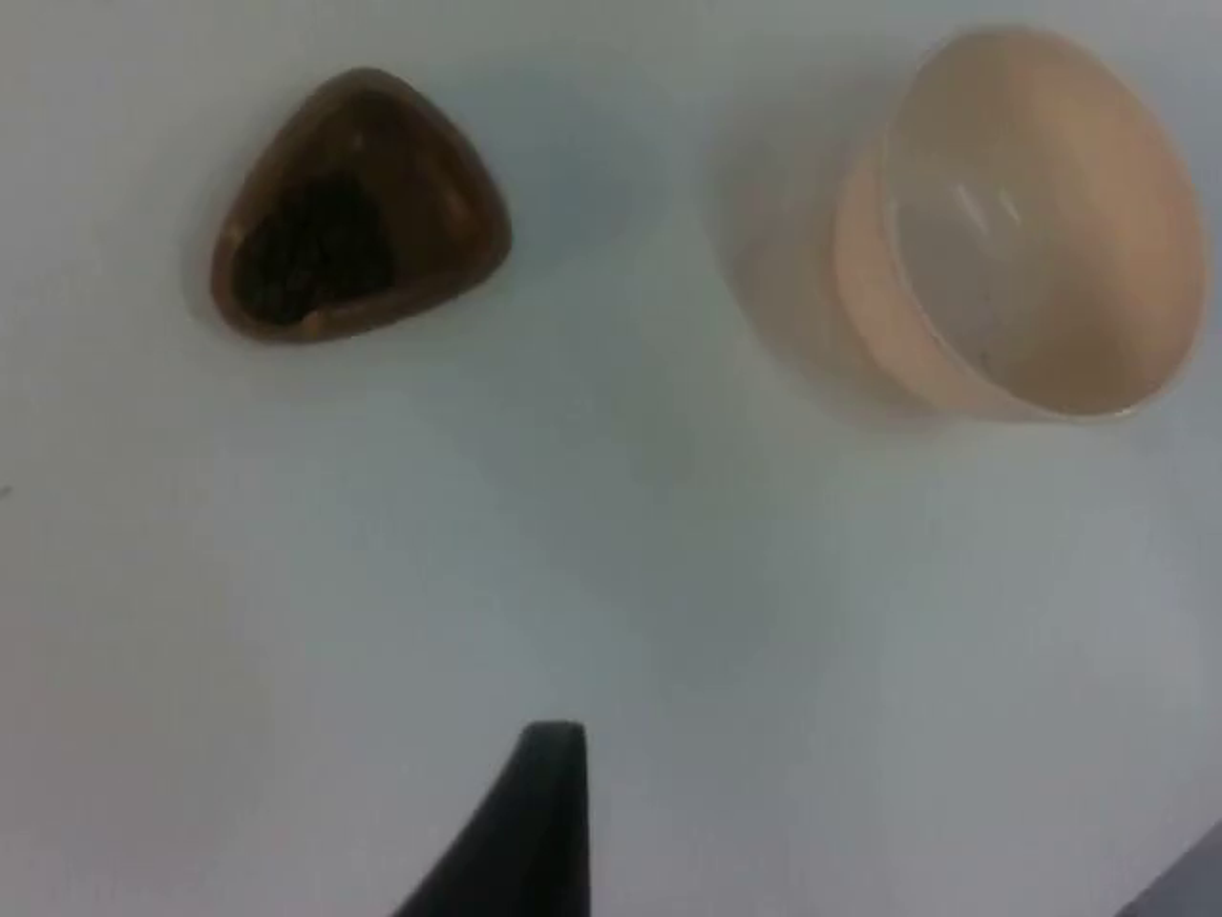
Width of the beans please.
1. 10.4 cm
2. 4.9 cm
2.
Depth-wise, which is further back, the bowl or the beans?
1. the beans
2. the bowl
2.
